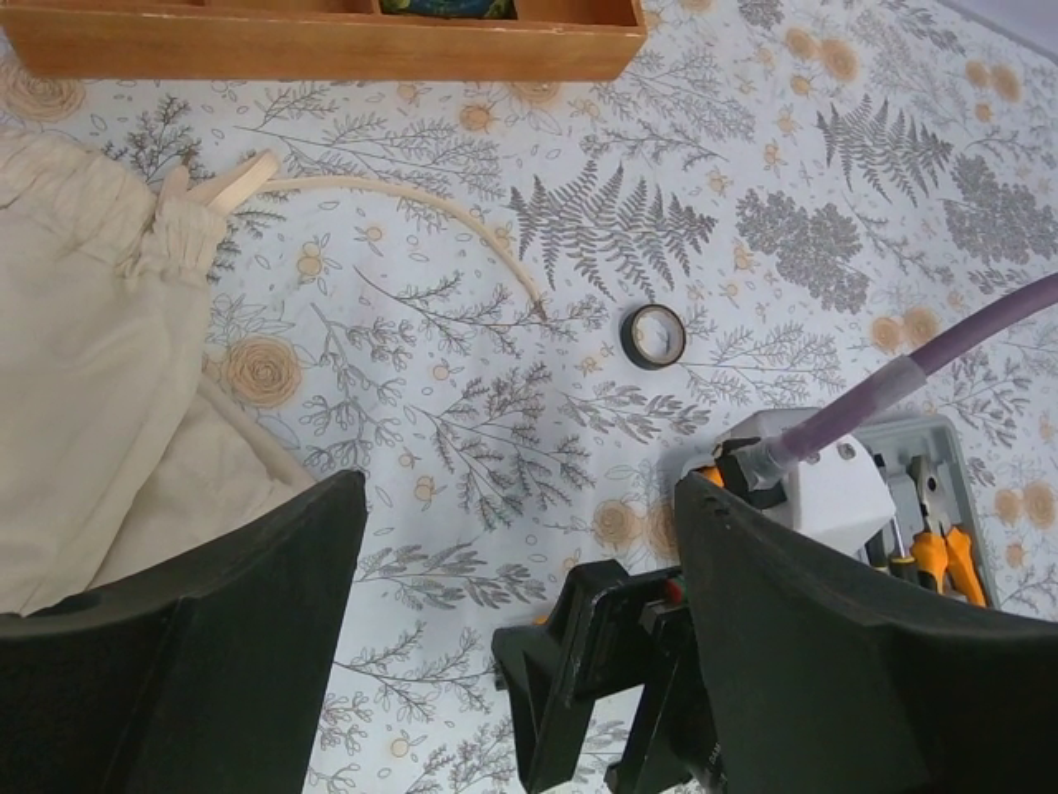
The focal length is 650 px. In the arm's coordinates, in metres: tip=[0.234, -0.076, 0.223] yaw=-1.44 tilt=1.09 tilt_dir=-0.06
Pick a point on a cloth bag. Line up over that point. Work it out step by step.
Cloth bag: at (129, 462)
Spot straight below the gripper: (388, 507)
Gap right in the picture ≈ -0.119 m
Gap up in the picture ≈ 0.018 m
Picture right, in the arm's axes = (cos(yaw), sin(yaw)) = (cos(-1.44), sin(-1.44)) = (0.130, -0.991)
Picture up, in the arm's axes = (-sin(yaw), cos(yaw)) = (0.991, 0.130)
Move = gap right × picture right + gap up × picture up = -0.119 × (0.130, -0.991) + 0.018 × (0.991, 0.130) = (0.002, 0.120) m
Goal = tip + move = (0.234, -0.076) + (0.002, 0.120) = (0.236, 0.044) m
Length of the move = √(0.002² + 0.120²) = 0.120 m
Lined up before the move (within 0.02 m)? 0.120 ≥ 0.02, so no
